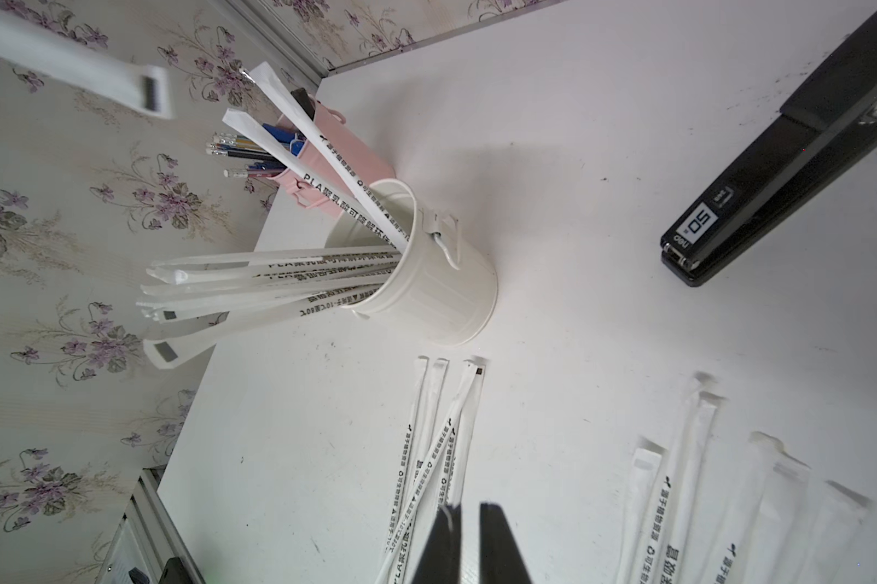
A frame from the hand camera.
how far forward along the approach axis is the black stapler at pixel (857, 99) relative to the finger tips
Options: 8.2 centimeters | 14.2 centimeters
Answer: 14.2 centimeters
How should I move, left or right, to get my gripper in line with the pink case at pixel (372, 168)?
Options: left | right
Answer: left
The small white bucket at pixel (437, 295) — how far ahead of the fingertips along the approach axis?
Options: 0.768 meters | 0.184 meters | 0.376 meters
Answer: 0.184 meters
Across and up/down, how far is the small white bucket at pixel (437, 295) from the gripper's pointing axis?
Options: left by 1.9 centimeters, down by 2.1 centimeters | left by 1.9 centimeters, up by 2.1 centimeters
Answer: left by 1.9 centimeters, down by 2.1 centimeters
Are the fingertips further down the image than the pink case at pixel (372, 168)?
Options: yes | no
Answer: yes
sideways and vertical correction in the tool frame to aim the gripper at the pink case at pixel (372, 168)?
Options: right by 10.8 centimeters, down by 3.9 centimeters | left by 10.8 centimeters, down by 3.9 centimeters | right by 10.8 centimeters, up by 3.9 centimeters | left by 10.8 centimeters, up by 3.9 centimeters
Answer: left by 10.8 centimeters, up by 3.9 centimeters
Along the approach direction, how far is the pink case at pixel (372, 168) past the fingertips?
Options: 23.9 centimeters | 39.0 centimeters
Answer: 39.0 centimeters
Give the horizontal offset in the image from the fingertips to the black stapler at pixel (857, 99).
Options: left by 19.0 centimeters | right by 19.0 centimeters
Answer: right by 19.0 centimeters
